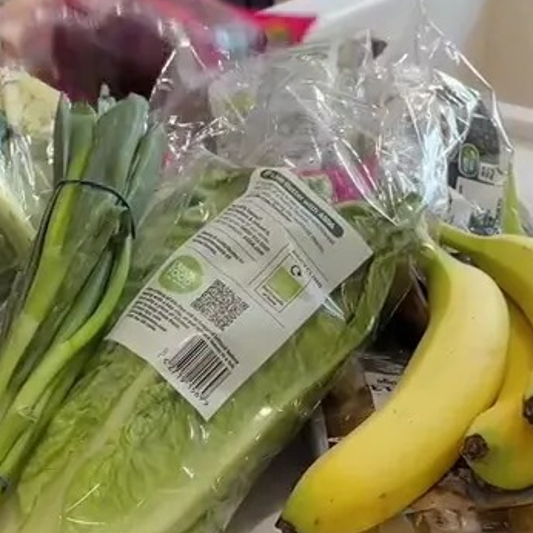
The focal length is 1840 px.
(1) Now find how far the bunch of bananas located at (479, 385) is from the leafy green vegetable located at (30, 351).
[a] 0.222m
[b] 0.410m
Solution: [a]
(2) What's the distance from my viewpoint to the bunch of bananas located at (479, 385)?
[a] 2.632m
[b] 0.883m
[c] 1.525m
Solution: [b]
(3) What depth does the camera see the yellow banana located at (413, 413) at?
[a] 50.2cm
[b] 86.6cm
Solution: [b]
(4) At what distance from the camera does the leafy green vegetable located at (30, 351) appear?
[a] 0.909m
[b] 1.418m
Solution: [a]
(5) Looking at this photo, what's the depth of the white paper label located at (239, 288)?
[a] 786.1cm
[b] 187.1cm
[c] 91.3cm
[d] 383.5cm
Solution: [c]
